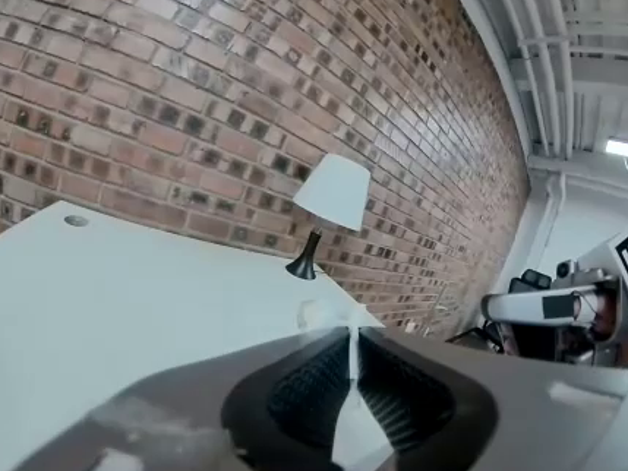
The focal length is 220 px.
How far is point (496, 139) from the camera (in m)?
1.517
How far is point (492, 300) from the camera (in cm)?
16.7
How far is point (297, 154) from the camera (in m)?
0.670
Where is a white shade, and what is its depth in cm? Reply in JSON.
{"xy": [334, 192], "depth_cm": 57.0}
